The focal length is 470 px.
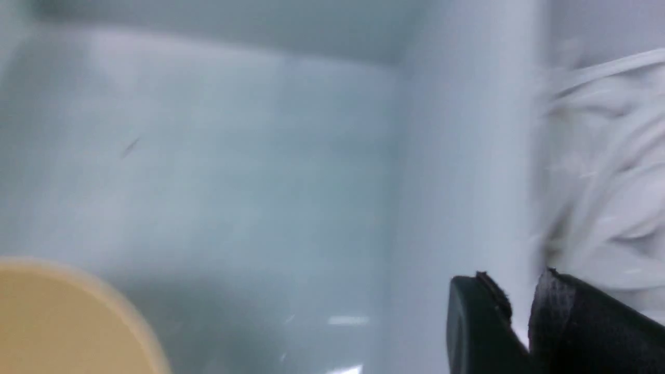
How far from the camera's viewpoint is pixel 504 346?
9.0cm

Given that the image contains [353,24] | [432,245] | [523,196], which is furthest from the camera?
[353,24]

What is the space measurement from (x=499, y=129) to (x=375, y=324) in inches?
6.70

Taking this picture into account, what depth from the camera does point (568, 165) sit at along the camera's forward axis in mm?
385

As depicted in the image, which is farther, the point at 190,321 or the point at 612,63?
the point at 612,63

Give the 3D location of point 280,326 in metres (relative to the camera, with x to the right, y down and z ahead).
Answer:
(-0.038, 0.097, 0.339)

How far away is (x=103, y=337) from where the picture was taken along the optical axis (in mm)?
259

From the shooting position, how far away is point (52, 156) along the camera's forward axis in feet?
1.218

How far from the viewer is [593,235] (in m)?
0.376

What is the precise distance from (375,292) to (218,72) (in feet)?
0.778

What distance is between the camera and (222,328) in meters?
0.332

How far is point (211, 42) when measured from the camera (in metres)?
0.425

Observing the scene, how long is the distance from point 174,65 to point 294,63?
0.107m

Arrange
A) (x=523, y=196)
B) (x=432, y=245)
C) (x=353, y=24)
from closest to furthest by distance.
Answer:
(x=523, y=196)
(x=432, y=245)
(x=353, y=24)

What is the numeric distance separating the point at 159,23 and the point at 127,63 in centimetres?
4.5

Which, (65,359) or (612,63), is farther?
(612,63)

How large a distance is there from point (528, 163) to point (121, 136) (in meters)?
0.310

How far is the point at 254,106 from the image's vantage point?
0.415 meters

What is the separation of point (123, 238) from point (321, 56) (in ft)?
0.752

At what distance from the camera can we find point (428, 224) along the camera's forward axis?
1.049 feet

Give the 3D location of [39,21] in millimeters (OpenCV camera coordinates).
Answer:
(-251, -147, 401)

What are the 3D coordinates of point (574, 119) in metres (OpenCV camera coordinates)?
(0.203, -0.062, 0.397)

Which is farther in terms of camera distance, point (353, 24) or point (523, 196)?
point (353, 24)
